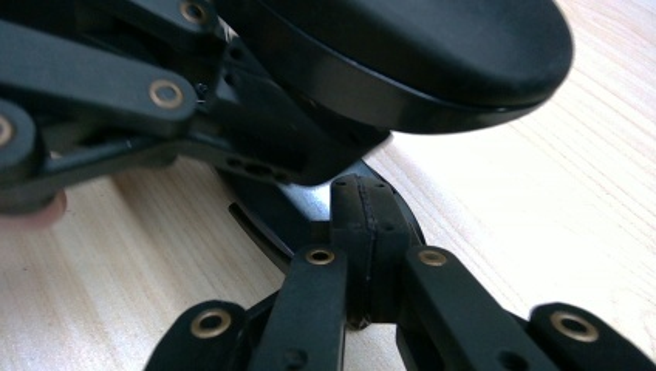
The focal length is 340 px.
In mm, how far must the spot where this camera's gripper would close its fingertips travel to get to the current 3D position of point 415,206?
37

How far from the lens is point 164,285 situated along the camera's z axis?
111 mm

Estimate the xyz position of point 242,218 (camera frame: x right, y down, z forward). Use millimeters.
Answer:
(-31, 12, 123)

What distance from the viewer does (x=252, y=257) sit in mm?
120

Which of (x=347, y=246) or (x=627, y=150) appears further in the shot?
(x=627, y=150)

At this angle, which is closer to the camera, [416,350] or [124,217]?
[416,350]

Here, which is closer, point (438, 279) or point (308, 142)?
point (438, 279)

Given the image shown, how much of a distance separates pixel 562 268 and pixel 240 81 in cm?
13.8

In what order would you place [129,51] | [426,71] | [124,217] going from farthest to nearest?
[124,217], [129,51], [426,71]

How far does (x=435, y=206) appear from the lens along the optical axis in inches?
5.46

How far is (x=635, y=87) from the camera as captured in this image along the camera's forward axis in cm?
19.4

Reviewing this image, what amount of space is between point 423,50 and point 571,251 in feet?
0.423

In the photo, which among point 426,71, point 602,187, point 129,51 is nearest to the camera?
point 426,71

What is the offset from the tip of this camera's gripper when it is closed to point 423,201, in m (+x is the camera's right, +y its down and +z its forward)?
(0.031, 0.000, 0.027)

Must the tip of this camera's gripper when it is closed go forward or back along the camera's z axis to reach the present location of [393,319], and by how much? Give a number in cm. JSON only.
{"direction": "back", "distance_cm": 3.7}

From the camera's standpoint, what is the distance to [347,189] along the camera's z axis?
92 millimetres

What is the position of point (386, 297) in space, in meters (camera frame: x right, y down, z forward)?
(0.013, 0.025, 0.075)

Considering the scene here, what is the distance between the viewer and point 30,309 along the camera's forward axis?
0.339 ft

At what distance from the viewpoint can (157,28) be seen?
76 millimetres

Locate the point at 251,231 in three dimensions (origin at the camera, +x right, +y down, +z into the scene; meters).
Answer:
(-0.027, 0.016, 0.120)

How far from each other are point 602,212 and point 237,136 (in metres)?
0.160

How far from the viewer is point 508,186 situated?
0.149 meters

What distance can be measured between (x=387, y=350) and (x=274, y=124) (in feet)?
0.268

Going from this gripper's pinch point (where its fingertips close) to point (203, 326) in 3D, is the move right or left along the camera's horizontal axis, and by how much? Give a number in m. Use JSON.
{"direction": "left", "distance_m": 0.029}

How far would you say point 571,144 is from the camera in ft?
0.544

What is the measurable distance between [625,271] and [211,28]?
17.5cm
